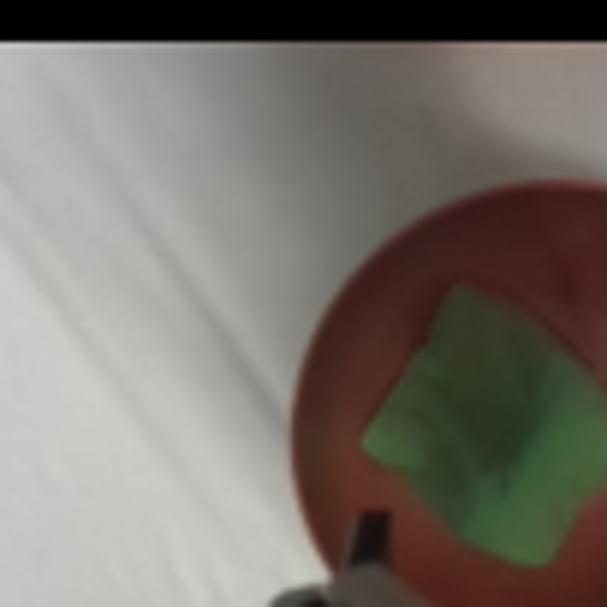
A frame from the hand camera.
[request] Pixel (467, 294) or pixel (229, 455), which one's closer?
1) pixel (229, 455)
2) pixel (467, 294)
[reply] 2) pixel (467, 294)
[request] Depth check: which is nearer the camera, pixel (413, 556) or pixel (187, 604)?
1) pixel (187, 604)
2) pixel (413, 556)
[reply] 2) pixel (413, 556)
[request] How far does the camera sit from pixel (395, 383)?
1) 11 in
2) 23 in
3) 112 in
4) 51 in
[reply] 1) 11 in
[request] What's the camera's distance to pixel (235, 229)?
1) 12 in
2) 3 in
3) 1 in
4) 6 in
[reply] 1) 12 in
[request] Under 26 in from the camera, pixel (598, 175)?
1) No
2) Yes
[reply] 2) Yes
[request] In the actual world, pixel (187, 604) is how far from pixel (598, 175)?
1) 20 in
2) 10 in
[reply] 2) 10 in
